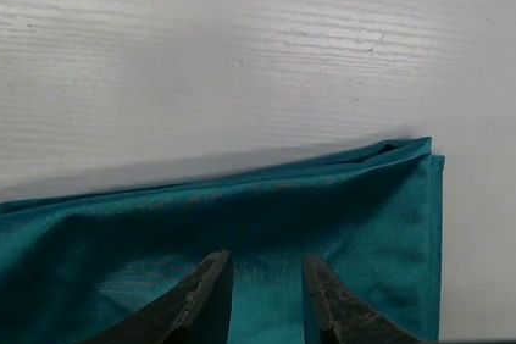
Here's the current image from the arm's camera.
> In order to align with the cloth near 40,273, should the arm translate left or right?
Relative to my fingers, the cloth near 40,273 is on my left.
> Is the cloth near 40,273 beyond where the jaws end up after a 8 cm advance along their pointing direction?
no
